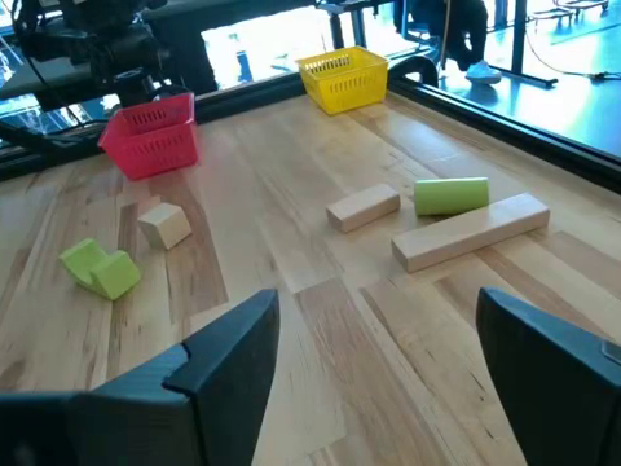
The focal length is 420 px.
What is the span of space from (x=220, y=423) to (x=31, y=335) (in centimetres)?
33.3

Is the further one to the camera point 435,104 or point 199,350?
point 435,104

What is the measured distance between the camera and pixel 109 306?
0.34m

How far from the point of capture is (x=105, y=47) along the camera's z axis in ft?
1.97

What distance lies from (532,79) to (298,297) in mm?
3253

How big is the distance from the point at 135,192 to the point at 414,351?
1.323 feet

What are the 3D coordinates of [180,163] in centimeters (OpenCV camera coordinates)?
(-16.5, -8.9, 55.2)

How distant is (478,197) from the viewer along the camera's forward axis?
33.0 cm

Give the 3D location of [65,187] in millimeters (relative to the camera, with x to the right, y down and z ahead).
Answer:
(-324, -61, 580)

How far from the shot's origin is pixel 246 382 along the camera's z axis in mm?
82

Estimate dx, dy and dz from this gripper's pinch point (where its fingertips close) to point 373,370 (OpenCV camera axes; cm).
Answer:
(1.8, 6.2, 13.5)

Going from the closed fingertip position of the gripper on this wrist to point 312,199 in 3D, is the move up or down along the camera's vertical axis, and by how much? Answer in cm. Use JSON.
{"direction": "up", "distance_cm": 5.1}

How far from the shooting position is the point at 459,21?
3090 mm

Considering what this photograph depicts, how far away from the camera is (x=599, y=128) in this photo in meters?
2.15

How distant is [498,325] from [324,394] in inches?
6.62

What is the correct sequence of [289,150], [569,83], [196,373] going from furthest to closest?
[569,83] → [289,150] → [196,373]

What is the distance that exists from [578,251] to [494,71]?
129.56 inches

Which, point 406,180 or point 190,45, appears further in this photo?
point 190,45

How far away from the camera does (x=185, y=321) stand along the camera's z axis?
1.023 ft

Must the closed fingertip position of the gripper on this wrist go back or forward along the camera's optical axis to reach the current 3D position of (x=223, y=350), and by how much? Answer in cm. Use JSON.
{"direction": "back", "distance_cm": 3.5}

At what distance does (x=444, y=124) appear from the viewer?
50.7 cm

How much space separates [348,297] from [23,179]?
0.57 m

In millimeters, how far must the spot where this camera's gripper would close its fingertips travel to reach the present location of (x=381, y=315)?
176

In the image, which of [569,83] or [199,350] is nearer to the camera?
[199,350]

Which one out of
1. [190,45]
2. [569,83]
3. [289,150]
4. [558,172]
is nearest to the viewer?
[558,172]

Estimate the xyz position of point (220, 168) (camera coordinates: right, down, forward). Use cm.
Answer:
(-11.0, -7.9, 53.0)

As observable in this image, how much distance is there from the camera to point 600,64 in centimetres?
286.7
